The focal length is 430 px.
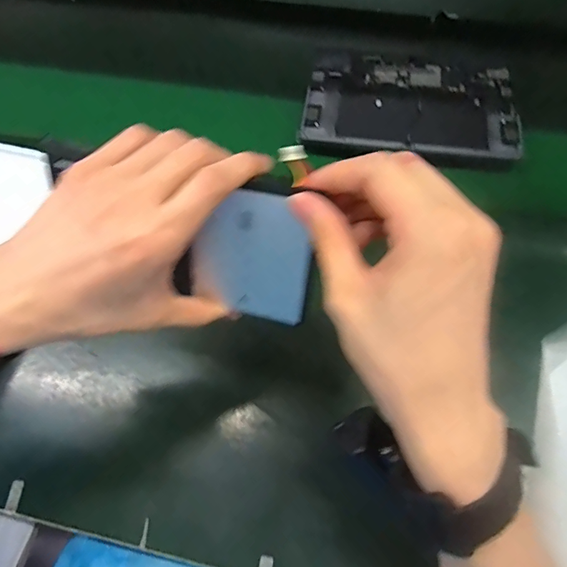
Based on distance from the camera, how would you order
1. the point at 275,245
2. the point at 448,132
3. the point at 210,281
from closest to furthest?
the point at 275,245
the point at 210,281
the point at 448,132

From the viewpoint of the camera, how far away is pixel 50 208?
221 millimetres

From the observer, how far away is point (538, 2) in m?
0.92

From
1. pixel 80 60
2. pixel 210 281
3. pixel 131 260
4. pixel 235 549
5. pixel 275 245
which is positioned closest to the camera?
pixel 131 260

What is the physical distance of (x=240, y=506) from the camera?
37.0 centimetres

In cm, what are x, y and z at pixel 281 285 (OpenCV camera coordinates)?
(-0.1, 0.1, 26.4)

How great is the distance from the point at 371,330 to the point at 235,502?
0.26 m

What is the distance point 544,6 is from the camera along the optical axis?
92.8 centimetres

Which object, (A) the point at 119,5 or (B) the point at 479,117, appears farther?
(A) the point at 119,5

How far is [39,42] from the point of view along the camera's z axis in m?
0.71

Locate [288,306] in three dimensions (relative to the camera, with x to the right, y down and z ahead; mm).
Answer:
(3, 14, 271)

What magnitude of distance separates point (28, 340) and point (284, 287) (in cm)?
14.0

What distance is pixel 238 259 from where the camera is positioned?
26.5cm

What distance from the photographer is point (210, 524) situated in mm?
367

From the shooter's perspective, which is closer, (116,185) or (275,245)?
(116,185)

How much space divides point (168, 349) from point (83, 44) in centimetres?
58.1

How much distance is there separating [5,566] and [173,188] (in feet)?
1.82

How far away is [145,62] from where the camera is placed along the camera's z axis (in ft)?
2.36

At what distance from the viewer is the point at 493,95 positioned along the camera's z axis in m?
0.53

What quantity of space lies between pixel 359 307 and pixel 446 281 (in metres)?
0.04

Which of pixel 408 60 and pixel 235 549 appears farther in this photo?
pixel 408 60

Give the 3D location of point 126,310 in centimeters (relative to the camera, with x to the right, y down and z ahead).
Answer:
(-8.5, 1.4, 23.4)
